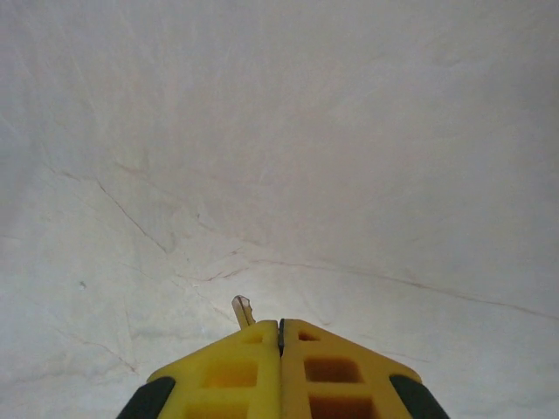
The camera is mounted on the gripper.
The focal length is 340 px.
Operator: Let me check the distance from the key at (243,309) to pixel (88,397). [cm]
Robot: 11.7 centimeters.
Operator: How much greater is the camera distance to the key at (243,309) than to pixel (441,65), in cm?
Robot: 3.1 centimeters.
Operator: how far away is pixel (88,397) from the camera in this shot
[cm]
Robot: 19.1 centimeters.
